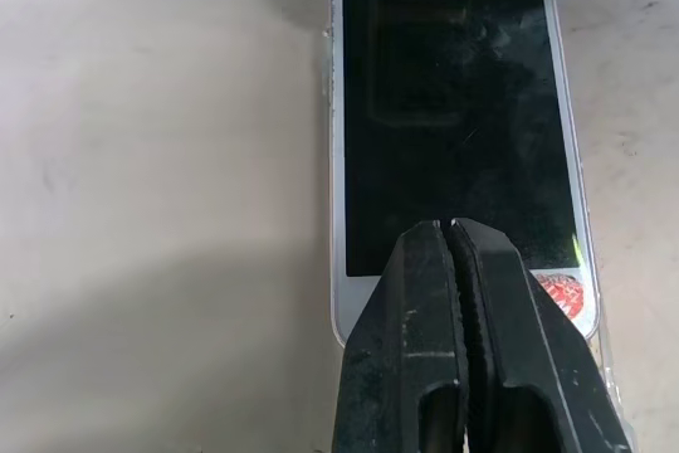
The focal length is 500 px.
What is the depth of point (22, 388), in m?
0.10
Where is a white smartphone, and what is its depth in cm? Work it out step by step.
Pixel: (450, 126)
Edge pixels: (331, 128), (574, 128)
Size in the image = 574 − 331 = 243 px
Physical size ≈ 5.4 cm
Depth = focal length × physical size ÷ size in the image = 500 × 5.4 ÷ 243 = 11.1 cm
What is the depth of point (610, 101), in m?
0.13
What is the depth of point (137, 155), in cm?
12.0
